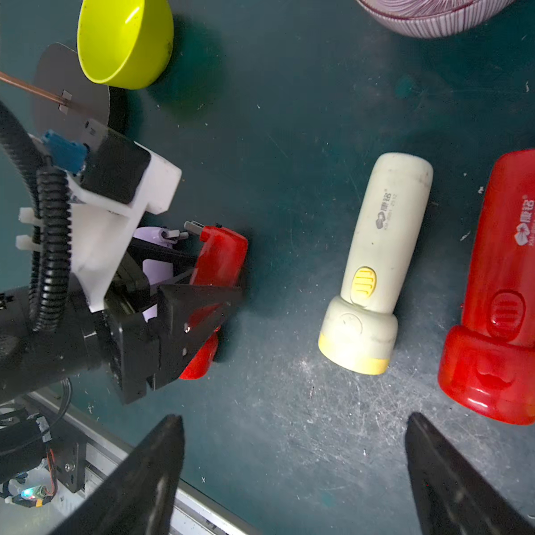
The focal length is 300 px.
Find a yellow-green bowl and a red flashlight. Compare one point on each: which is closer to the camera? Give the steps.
Yellow-green bowl: at (125, 30), depth ≈ 33.3 cm
Red flashlight: at (494, 361), depth ≈ 14.2 cm
Compare the depths: 14.2 < 33.3
Answer: red flashlight
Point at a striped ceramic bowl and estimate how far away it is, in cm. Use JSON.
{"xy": [452, 21], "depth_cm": 15.4}
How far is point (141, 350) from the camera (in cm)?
18.3
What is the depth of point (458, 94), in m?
0.189
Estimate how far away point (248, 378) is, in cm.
26.6
